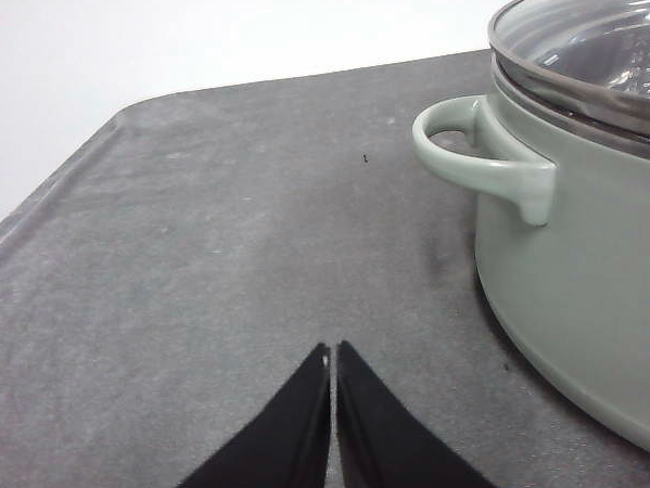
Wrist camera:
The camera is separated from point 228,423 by 25.7 centimetres.
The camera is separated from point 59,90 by 73.8 centimetres.
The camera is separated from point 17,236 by 46.1 centimetres.
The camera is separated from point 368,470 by 7.6 centimetres.
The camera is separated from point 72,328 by 34.1 centimetres.
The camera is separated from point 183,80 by 72.9 centimetres.
